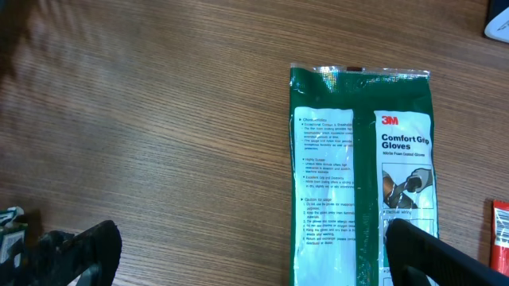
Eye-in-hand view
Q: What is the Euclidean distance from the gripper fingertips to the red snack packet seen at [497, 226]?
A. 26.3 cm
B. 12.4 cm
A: A
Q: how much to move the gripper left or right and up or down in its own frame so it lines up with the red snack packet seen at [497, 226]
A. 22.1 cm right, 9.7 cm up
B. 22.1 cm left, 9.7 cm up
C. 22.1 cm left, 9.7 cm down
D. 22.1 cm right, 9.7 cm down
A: D
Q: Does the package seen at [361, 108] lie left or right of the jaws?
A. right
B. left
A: A
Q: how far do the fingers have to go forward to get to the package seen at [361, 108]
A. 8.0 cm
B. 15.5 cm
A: B
